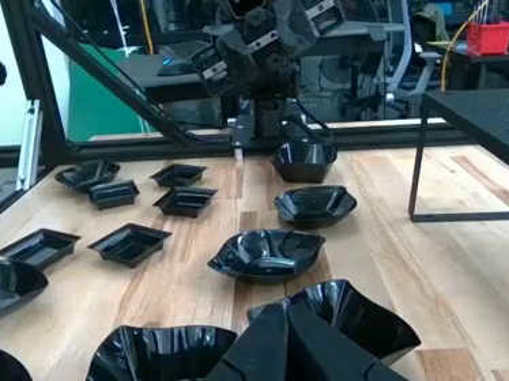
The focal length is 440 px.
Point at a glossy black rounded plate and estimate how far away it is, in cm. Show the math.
Pixel: (264, 256)
Edge pixels: (215, 256), (316, 256)
Apparent span = 316 - 215 = 101 px
True span ≈ 9.2 cm
Distance from the camera = focal length · true span / apparent span = 440 · 9.2 / 101 = 40.1 cm
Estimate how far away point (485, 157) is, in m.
0.653
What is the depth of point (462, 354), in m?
0.307
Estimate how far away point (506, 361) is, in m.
0.298
